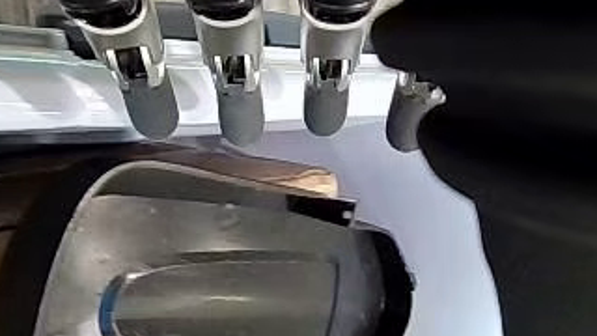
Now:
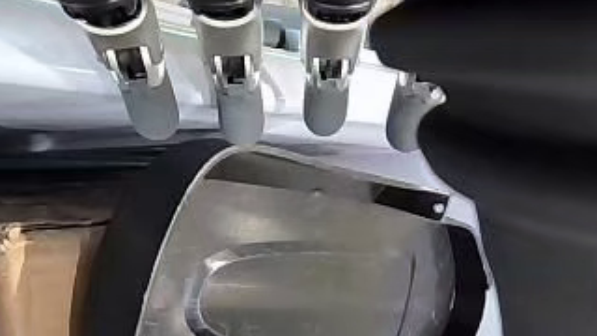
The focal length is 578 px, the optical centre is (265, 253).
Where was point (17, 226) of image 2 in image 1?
out of view
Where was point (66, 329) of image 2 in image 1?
out of view
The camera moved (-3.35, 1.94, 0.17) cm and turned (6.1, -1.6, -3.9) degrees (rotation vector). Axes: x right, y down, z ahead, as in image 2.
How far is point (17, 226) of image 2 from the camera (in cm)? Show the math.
Same point in image 1: out of view, so can't triangulate
Depth by eye: about 20.2 cm
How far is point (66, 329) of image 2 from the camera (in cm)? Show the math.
Same point in image 1: out of view, so can't triangulate
Depth by eye: about 21.1 cm
